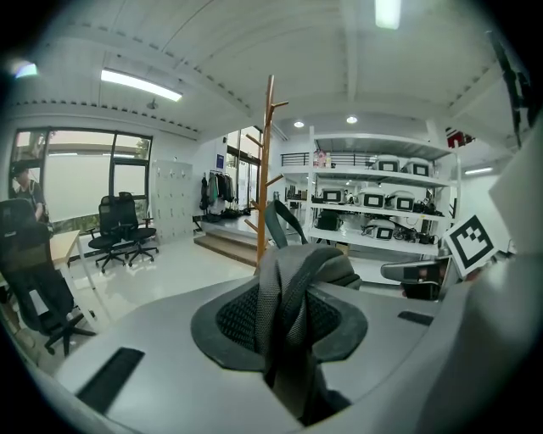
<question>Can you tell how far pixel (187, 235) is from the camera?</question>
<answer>2.909 metres.</answer>
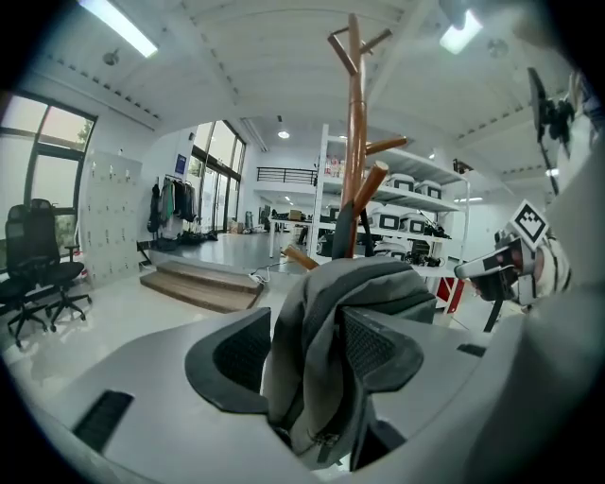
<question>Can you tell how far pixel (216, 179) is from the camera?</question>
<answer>4.311 metres.</answer>
